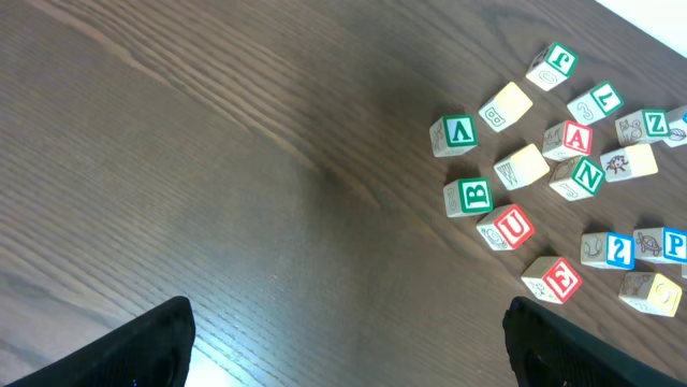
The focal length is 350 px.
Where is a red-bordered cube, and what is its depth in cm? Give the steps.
Pixel: (507, 229)
Edges: (487, 242), (524, 215)
Apparent span = sqrt((524 - 487)**2 + (242 - 215)**2) = 46 px
Real span ~ 4.0 cm
Depth = focal length * real span / apparent span = 350 * 4.0 / 46 = 30.4 cm
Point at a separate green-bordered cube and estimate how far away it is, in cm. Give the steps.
Pixel: (468, 200)
Edges: (444, 199), (490, 194)
Apparent span = sqrt((490 - 444)**2 + (199 - 194)**2) = 46 px
Real span ~ 4.0 cm
Depth = focal length * real span / apparent span = 350 * 4.0 / 46 = 30.4 cm
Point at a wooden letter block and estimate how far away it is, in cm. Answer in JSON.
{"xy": [552, 278], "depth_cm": 30.3}
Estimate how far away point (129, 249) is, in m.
0.282
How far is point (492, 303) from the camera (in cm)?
32.2
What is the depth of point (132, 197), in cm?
28.9
